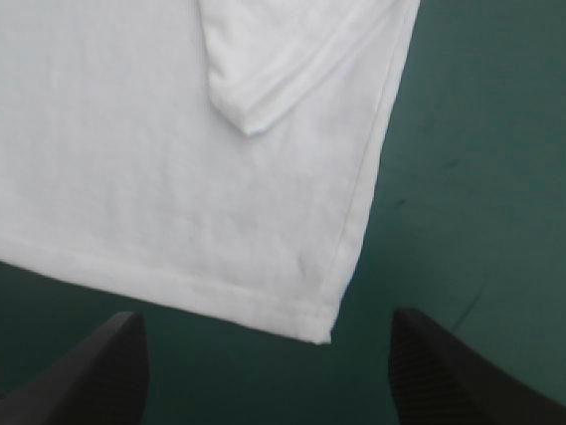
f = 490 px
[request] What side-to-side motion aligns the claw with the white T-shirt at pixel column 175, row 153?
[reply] It comes to 5 centimeters left.
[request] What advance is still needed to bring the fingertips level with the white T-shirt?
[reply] Roughly 18 centimeters.
